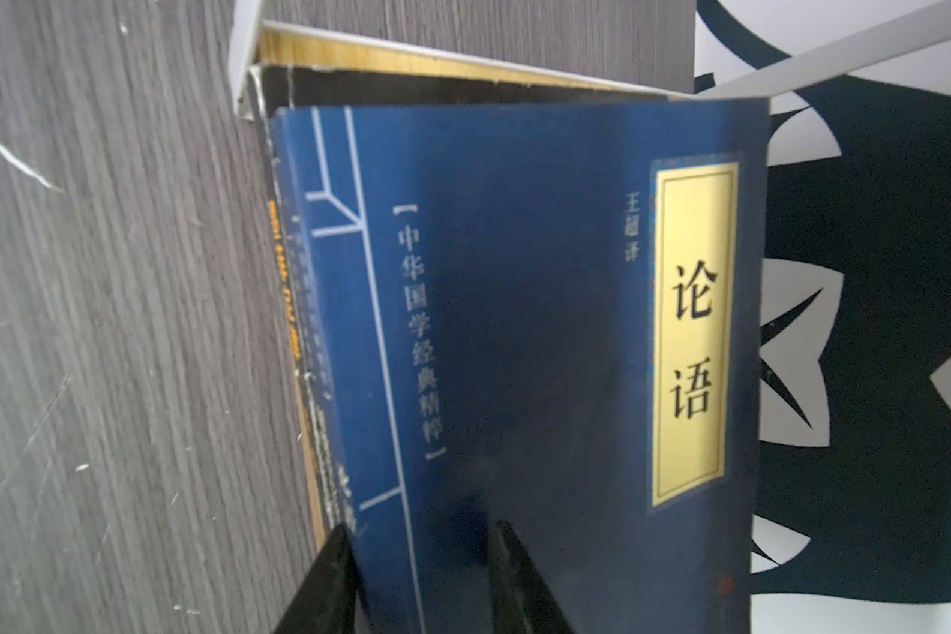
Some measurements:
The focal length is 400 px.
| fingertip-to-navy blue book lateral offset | 2 cm to the right |
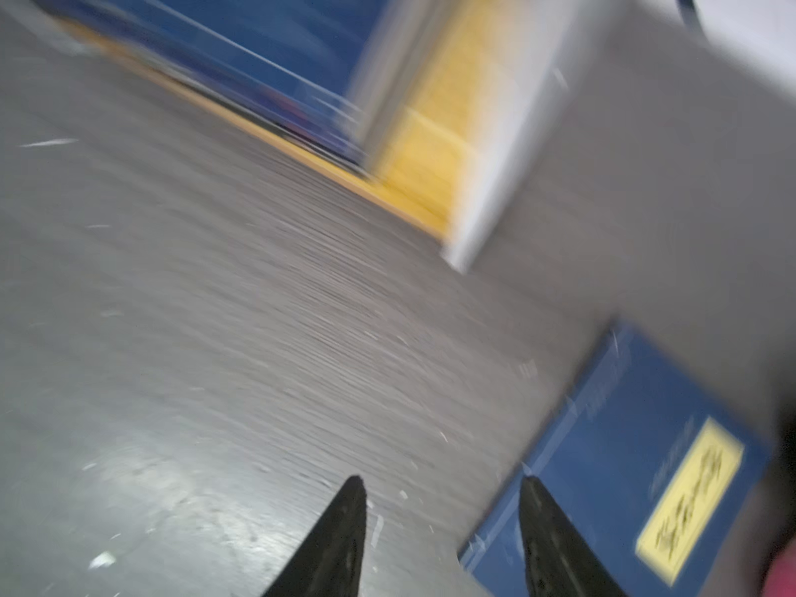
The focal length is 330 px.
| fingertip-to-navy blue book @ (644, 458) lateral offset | 13 cm to the right |
